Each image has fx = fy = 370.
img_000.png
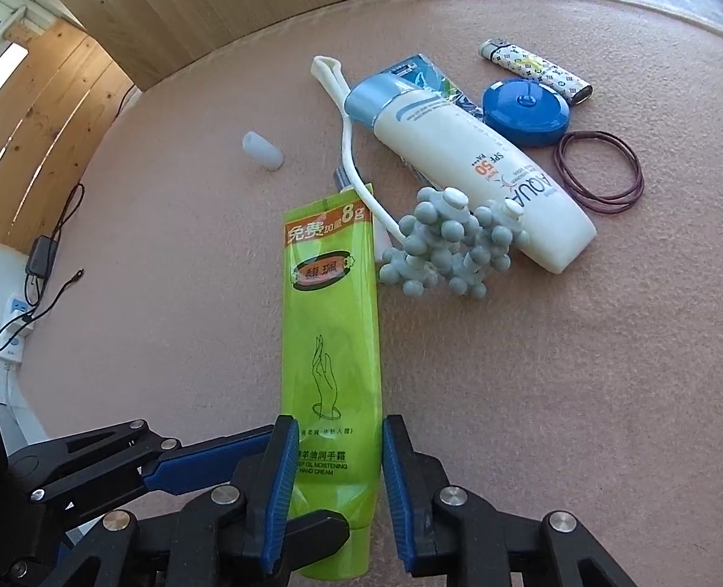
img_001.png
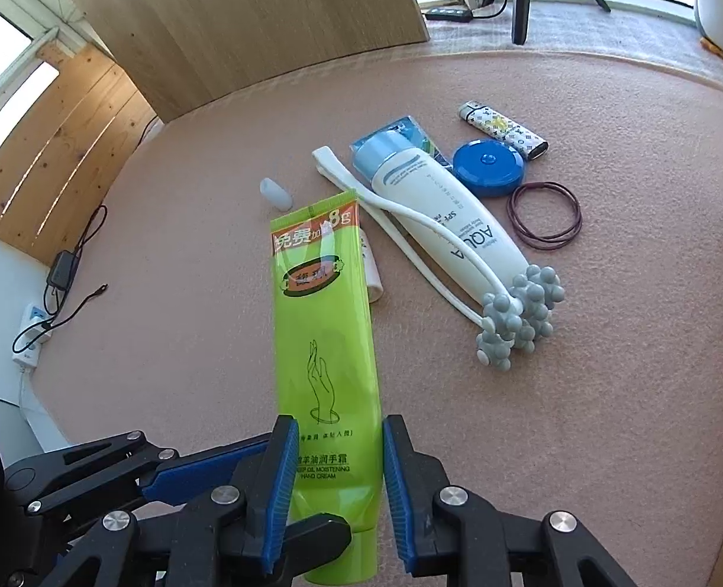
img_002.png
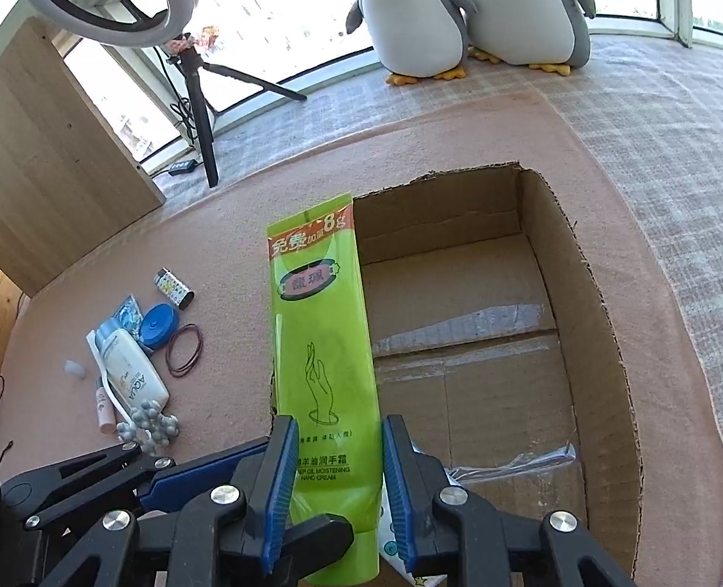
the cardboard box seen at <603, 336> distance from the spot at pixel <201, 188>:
50 cm
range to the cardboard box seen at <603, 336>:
15 cm
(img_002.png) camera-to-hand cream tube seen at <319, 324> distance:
13 cm
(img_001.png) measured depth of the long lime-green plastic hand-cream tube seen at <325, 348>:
13 cm
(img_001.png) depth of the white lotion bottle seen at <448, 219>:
20 cm
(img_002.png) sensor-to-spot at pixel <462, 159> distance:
32 cm
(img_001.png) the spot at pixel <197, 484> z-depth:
11 cm
